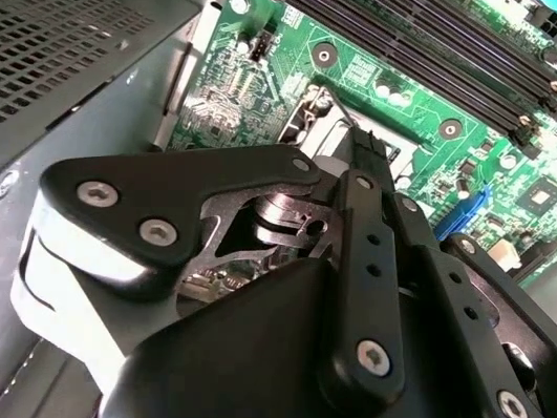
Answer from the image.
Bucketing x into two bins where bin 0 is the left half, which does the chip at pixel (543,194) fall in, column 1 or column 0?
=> Column 1
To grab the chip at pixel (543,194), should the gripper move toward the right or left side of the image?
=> Right
